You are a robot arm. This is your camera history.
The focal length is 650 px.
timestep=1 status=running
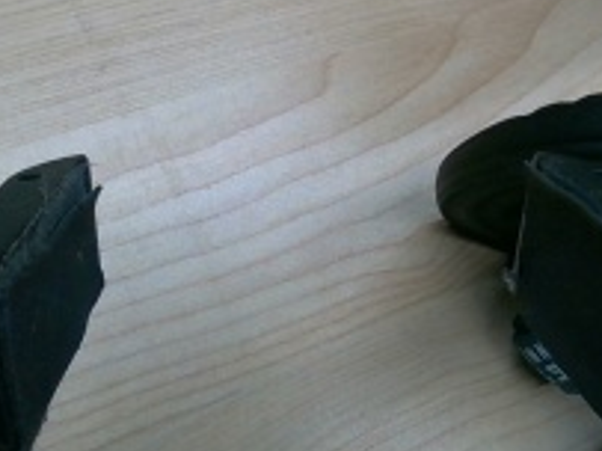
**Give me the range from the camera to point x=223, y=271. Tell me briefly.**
The depth is 17.3 cm.

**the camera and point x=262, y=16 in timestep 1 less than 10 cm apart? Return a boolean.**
false

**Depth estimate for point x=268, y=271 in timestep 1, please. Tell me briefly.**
Its depth is about 17.6 cm.

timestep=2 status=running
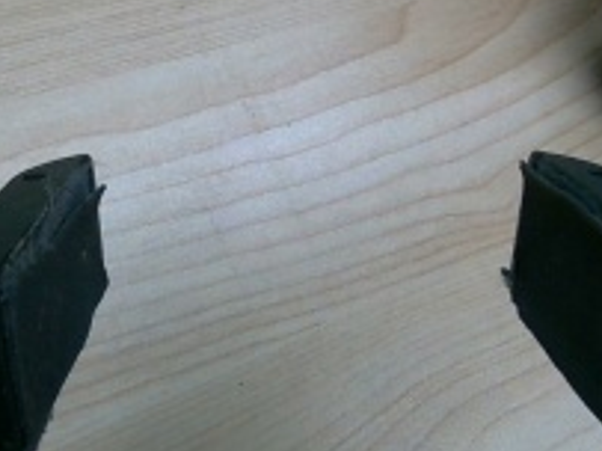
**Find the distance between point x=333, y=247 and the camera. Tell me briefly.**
Estimated at 17.1 cm.

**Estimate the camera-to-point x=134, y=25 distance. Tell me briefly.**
Its depth is about 18.7 cm.

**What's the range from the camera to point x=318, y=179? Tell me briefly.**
17.8 cm from the camera.

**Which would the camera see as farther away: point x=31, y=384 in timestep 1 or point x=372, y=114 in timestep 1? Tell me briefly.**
The farther one is point x=372, y=114 in timestep 1.

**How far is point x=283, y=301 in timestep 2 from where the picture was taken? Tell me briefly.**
The camera is 16.2 cm from point x=283, y=301 in timestep 2.

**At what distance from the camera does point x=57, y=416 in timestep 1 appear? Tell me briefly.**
Close to 14.9 cm.

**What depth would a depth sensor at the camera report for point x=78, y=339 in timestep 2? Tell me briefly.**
9.6 cm or so.

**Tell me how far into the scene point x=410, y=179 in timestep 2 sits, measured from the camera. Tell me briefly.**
I'd estimate 18.4 cm.

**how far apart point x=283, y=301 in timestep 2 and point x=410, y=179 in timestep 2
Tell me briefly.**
Roughly 5.3 cm.

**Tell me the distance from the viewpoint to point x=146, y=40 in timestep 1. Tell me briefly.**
It's 20.0 cm away.

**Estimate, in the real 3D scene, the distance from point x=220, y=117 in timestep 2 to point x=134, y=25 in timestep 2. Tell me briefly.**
roughly 4.0 cm

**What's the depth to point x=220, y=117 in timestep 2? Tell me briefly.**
Point x=220, y=117 in timestep 2 sits about 18.0 cm away.

